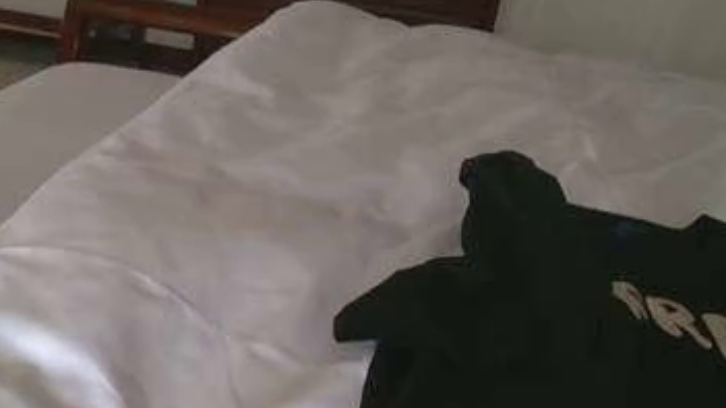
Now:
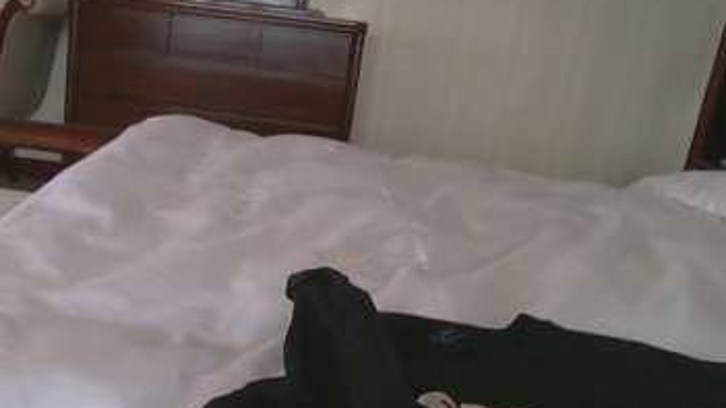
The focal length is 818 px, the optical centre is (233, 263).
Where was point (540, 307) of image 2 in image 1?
[723, 210]
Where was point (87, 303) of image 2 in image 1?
[262, 175]
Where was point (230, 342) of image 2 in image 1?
[401, 223]
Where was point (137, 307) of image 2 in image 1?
[309, 183]
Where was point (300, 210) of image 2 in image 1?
[459, 100]
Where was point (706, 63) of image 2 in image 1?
out of view
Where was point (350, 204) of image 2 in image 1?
[511, 96]
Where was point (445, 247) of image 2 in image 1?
[615, 145]
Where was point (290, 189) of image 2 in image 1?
[446, 79]
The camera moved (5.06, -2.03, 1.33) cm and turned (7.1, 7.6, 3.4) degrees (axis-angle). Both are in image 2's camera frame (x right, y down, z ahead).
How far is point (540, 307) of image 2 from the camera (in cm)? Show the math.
Same point in image 1: (723, 210)
Lens distortion: small
With the camera's turn undone = (723, 210) rotated by (-7.1, -7.6, -3.4) degrees = (584, 288)
Shift in x = 584 - 540 = 44 px
Pixels from centre = 584 - 233 = 351 px
Depth = (focal length · move right - pixels from centre · move ahead) / shift = (818 · 5.06 - 351 · 1.33) / 44 = (4139.08 - 466.83) / 44 = 3672.25 / 44 = 83.5 cm
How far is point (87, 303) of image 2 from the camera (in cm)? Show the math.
Same point in image 1: (262, 175)
Lens distortion: small
With the camera's turn undone = (262, 175) rotated by (-7.1, -7.6, -3.4) degrees = (151, 278)
Shift in x = 151 - 87 = 64 px
Pixels from centre = 151 - 233 = -82 px
Depth = (focal length · move right - pixels from centre · move ahead) / shift = (818 · 5.06 - (-82) · 1.33) / 64 = (4139.08 - (-109.06)) / 64 = 4248.14 / 64 = 66.4 cm
